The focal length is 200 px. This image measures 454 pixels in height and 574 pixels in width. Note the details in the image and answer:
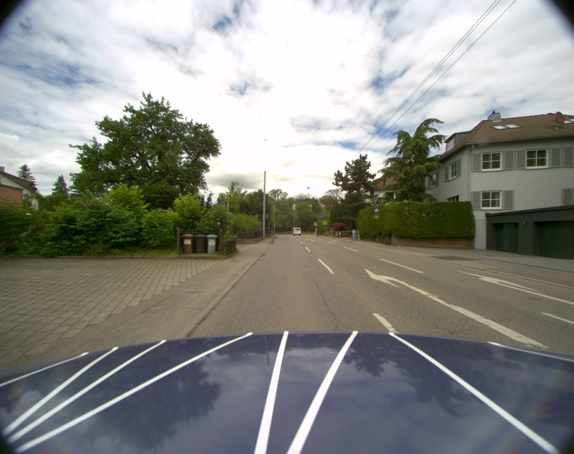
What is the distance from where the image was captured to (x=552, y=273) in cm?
697

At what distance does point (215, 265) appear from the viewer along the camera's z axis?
8748 millimetres

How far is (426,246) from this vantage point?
16.4 meters

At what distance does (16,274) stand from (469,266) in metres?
15.2

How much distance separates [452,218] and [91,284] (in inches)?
813

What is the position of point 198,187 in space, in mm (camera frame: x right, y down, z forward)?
(-8740, -3943, 20246)

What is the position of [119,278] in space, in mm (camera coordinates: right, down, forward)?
(-5014, 1541, 6063)

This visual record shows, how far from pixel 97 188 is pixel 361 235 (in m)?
24.4

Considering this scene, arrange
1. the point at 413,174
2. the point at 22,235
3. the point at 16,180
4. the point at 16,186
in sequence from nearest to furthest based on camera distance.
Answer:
the point at 22,235 < the point at 413,174 < the point at 16,186 < the point at 16,180

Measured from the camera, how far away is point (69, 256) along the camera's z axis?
7.57 meters

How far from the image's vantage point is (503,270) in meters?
7.63

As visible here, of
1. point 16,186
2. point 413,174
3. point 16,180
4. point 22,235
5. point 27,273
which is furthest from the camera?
point 16,180

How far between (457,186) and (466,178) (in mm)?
1295

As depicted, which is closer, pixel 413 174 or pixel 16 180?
pixel 413 174

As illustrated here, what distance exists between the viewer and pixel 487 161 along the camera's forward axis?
15.8 meters

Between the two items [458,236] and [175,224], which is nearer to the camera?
[175,224]

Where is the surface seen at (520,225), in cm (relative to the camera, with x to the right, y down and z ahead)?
(1448, -10, 1269)

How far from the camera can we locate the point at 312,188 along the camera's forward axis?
27.7 m

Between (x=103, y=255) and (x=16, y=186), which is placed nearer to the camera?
(x=103, y=255)

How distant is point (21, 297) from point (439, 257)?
15235 millimetres

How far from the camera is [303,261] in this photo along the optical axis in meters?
9.58

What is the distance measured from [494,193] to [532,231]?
859cm

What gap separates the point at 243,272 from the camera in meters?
7.65
